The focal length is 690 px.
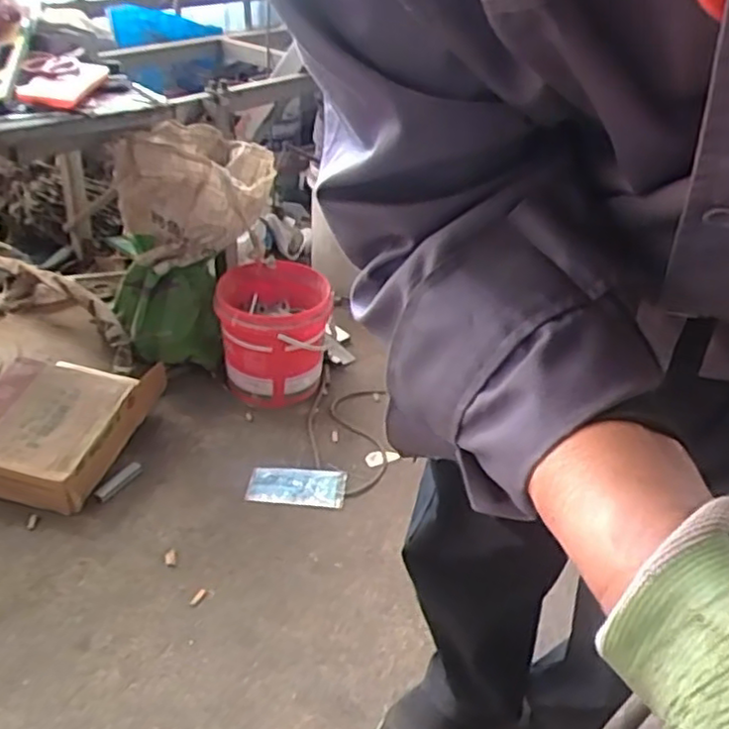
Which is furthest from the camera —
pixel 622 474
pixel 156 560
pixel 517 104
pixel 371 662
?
pixel 156 560

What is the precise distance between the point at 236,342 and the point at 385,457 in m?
0.445

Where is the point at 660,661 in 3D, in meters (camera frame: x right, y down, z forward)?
(0.084, 0.084, 0.195)

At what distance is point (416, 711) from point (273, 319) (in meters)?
0.955

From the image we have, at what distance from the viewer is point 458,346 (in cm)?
29.1

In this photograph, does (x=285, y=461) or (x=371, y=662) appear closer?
(x=371, y=662)

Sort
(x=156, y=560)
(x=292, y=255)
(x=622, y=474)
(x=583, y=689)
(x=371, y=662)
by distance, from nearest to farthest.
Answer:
(x=622, y=474)
(x=583, y=689)
(x=371, y=662)
(x=156, y=560)
(x=292, y=255)

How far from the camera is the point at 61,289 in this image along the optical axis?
2.128 m

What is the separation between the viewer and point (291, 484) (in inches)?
58.13

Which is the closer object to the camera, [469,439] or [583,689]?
[469,439]

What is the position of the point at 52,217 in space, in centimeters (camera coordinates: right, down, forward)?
(-113.8, -53.8, 251.2)

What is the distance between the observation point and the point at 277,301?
5.684 ft

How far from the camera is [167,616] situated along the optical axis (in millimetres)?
1215

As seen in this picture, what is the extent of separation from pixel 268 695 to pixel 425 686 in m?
0.253

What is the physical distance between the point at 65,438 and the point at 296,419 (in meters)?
0.519

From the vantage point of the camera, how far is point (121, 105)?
153.7 centimetres

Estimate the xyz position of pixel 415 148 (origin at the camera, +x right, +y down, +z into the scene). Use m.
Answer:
(0.022, -0.094, 0.298)

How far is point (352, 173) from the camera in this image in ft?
1.031

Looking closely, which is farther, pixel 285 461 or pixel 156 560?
pixel 285 461

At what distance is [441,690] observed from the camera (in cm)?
104.3

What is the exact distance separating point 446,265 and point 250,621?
3.461ft

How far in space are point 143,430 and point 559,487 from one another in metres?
1.435

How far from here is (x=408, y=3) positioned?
0.256m
